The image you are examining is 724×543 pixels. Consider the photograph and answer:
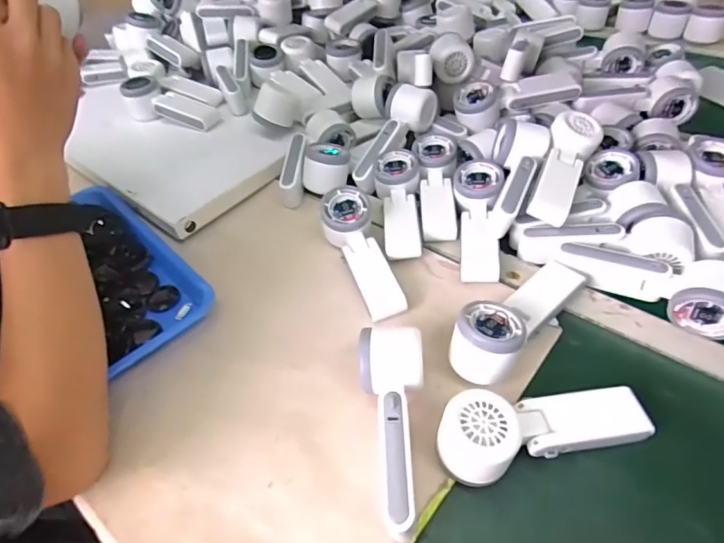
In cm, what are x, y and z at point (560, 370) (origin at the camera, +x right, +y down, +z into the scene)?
(18.0, 9.0, 42.8)

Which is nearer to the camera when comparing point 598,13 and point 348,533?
point 348,533

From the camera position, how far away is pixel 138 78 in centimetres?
77.3

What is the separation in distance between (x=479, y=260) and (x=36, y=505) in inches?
16.75

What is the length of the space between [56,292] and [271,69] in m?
0.59

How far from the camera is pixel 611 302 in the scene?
1.548 ft

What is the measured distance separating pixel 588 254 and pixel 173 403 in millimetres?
434

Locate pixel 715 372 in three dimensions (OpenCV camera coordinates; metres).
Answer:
(0.310, 0.089, 0.413)

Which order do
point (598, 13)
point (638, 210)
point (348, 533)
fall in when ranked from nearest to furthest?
1. point (348, 533)
2. point (638, 210)
3. point (598, 13)

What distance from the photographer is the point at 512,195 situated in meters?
0.50

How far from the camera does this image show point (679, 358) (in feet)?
1.39

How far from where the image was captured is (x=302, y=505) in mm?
367

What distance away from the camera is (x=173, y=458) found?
41.2 cm

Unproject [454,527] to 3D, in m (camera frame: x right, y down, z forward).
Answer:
(0.069, 0.191, 0.351)

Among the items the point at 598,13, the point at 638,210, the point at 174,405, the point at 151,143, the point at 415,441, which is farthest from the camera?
the point at 598,13

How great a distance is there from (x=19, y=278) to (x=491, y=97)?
0.57 meters

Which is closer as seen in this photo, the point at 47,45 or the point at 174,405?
the point at 47,45

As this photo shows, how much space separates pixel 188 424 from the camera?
0.43 meters

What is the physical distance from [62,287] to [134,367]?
0.14 meters

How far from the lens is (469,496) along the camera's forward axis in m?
0.36

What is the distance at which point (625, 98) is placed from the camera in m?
0.69

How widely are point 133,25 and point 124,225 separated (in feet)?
1.59
